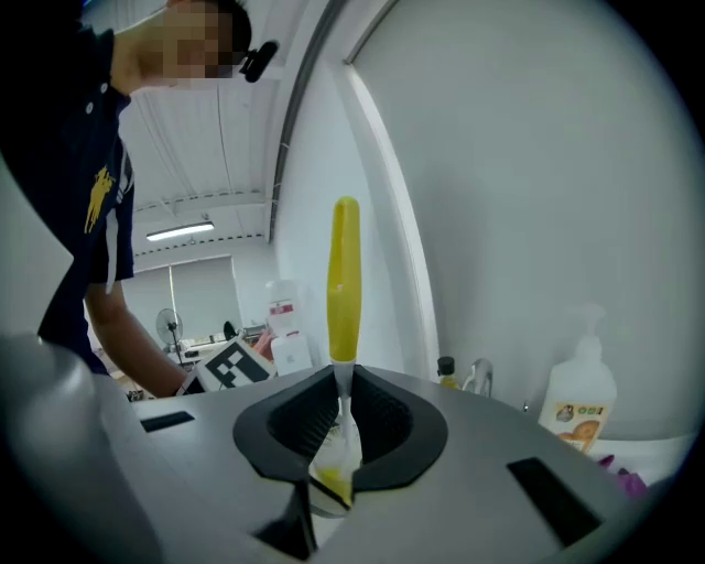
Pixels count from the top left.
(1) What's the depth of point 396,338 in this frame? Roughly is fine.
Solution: 19 inches
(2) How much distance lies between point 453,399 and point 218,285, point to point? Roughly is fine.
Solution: 171 inches
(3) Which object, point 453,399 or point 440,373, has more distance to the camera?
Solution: point 440,373
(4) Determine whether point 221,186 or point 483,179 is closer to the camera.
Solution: point 483,179
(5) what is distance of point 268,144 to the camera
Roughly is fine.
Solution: 51 inches
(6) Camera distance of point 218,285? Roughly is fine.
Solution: 124 inches
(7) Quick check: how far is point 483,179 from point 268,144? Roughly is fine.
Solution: 76 inches
